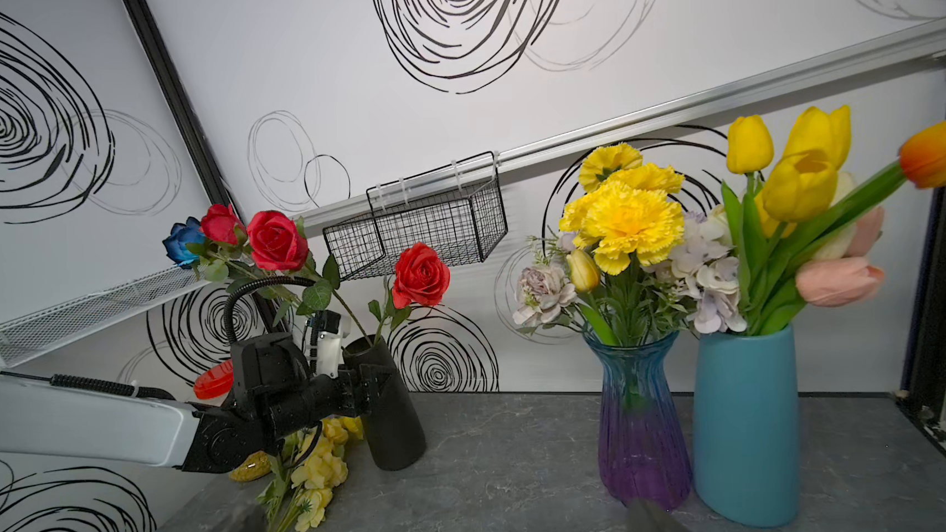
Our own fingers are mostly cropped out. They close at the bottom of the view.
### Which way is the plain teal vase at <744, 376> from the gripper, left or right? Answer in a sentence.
In the photo, the plain teal vase at <744, 376> is found to the right of the gripper.

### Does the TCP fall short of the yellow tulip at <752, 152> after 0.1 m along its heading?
yes

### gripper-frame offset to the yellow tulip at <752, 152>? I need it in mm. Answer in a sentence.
The fingertips will meet the yellow tulip at <752, 152> after a gripper-frame move of 258 mm right, 58 mm up and 278 mm forward.

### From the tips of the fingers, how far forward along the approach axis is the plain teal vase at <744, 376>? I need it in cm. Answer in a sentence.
To be level with the plain teal vase at <744, 376>, the gripper must still advance 23.4 cm.

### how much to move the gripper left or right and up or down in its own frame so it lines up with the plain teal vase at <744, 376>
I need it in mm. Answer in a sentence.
Aligning the claw with the plain teal vase at <744, 376> in the end effector's frame takes 286 mm right and 127 mm down.

